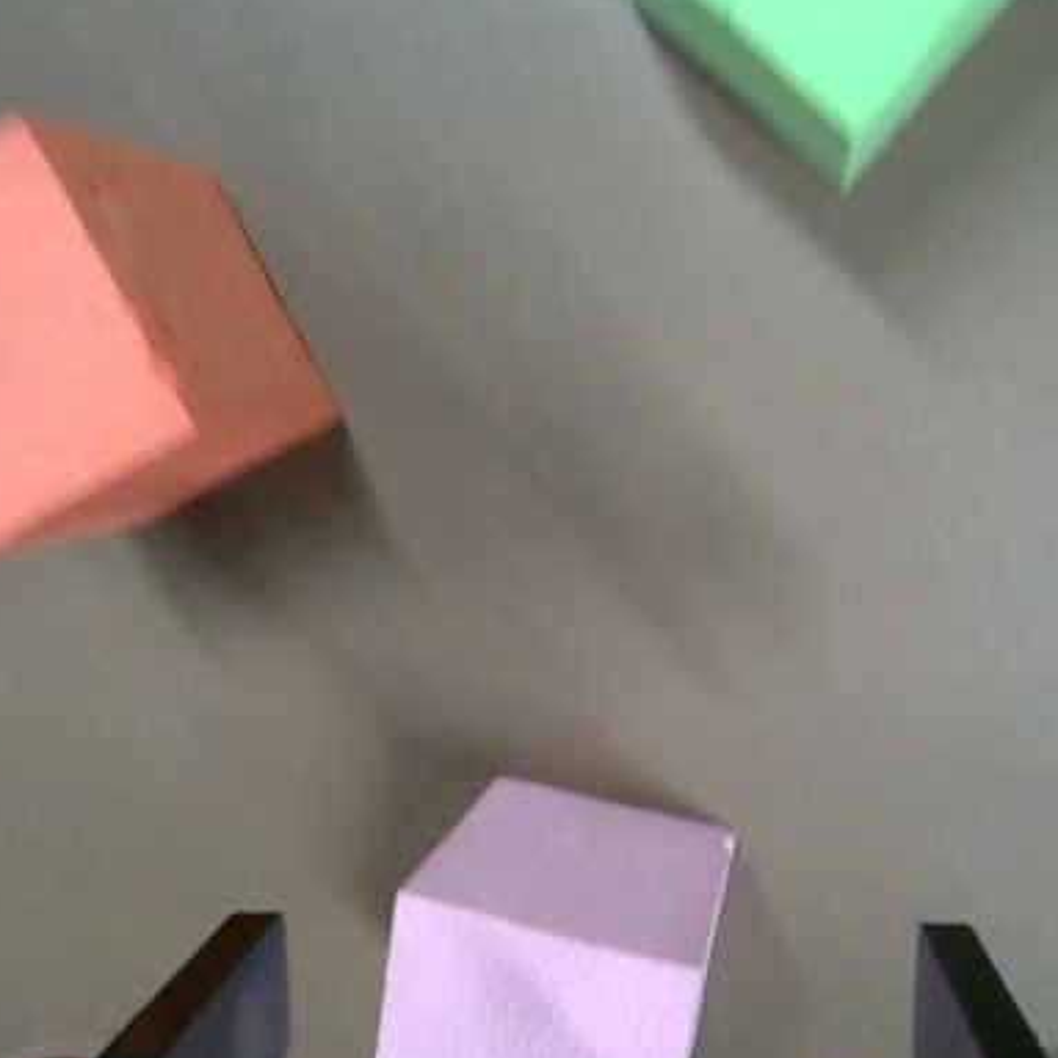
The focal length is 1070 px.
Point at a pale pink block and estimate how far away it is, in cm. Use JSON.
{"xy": [551, 995], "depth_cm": 20.0}
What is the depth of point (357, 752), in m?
0.266
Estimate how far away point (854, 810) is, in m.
0.251
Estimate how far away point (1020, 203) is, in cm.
22.0
